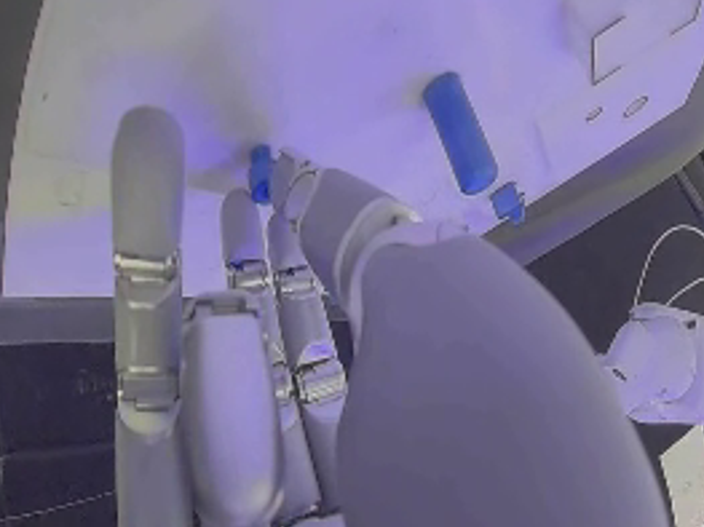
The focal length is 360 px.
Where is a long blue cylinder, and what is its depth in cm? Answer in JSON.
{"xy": [448, 102], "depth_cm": 13.4}
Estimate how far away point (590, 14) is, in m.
0.122
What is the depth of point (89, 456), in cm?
54.7
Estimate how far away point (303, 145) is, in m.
0.158
